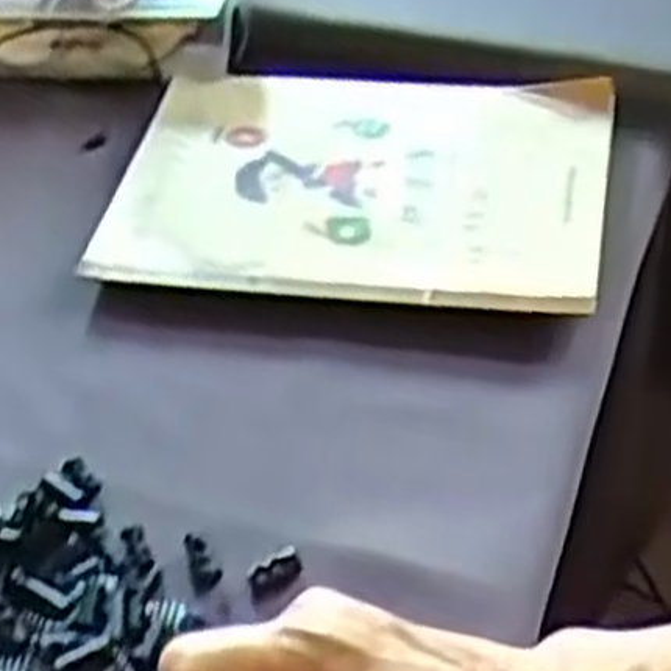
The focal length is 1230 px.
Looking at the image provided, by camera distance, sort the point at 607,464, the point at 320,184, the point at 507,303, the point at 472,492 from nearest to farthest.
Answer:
the point at 472,492
the point at 507,303
the point at 320,184
the point at 607,464

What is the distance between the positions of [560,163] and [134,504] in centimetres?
23.8

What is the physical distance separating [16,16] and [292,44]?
0.459 ft

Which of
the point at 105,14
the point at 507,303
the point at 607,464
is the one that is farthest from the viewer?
the point at 607,464

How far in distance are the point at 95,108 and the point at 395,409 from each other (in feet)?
0.827

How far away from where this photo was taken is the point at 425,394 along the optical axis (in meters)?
0.460

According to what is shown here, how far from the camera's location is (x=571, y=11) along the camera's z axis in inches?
34.56

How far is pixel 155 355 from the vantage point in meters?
0.484

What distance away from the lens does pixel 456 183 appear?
20.89 inches

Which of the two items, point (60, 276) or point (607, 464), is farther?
point (607, 464)

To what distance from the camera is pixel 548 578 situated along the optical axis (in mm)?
413

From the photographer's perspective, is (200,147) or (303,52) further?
(303,52)

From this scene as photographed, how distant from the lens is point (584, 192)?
52.0 cm

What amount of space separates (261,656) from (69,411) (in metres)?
0.188

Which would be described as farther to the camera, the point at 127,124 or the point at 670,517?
the point at 670,517

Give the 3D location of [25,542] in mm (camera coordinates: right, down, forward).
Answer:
(-105, 70, 414)

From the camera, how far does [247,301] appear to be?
0.496m

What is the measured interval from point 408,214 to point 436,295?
5.8 cm

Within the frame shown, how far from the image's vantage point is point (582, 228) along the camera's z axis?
502 mm

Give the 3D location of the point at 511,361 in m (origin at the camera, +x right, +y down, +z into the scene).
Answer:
(0.067, 0.010, 0.466)

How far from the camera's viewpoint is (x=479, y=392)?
0.459 meters

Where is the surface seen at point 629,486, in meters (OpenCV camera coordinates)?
(0.186, 0.095, 0.769)

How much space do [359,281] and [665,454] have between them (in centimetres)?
35.9
